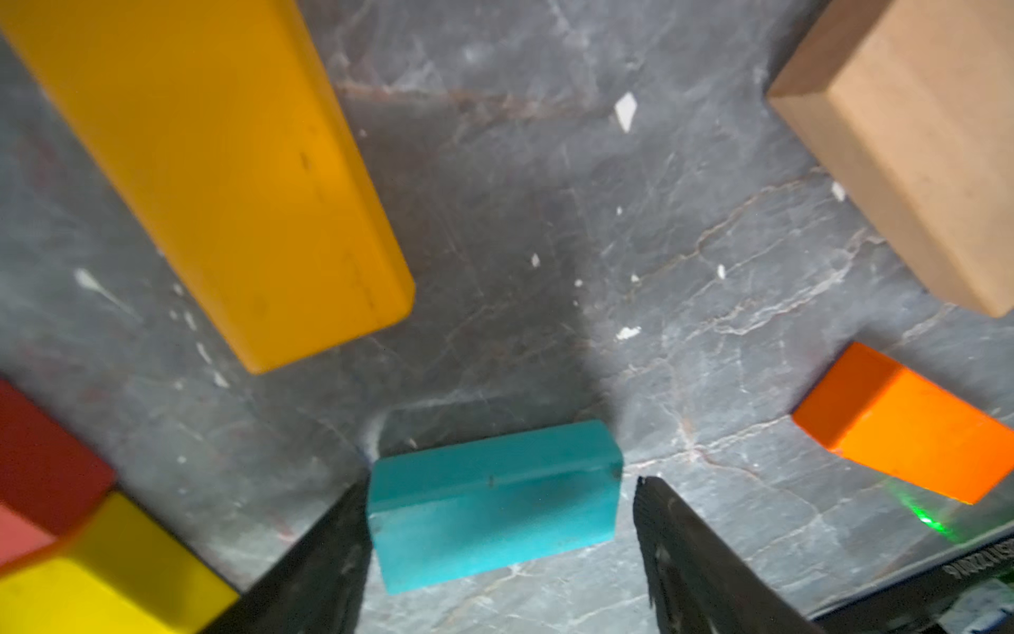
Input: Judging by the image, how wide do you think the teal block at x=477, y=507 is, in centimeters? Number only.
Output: 3.3
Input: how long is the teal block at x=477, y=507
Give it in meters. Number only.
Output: 0.059
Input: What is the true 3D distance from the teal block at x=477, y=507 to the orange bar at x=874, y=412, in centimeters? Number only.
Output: 11.0
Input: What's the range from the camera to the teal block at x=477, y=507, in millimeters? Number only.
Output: 81
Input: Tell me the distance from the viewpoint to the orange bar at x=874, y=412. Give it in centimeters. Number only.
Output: 9.7
